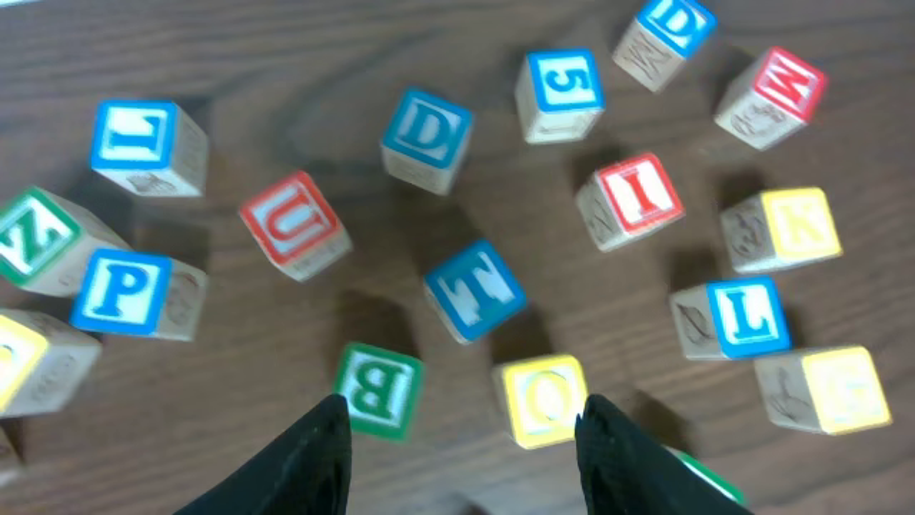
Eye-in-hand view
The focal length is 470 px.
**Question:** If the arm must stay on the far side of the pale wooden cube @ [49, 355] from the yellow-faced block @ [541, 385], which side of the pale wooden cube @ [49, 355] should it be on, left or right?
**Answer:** Left

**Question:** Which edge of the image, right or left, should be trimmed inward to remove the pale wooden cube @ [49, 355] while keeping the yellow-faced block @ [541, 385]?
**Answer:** Left

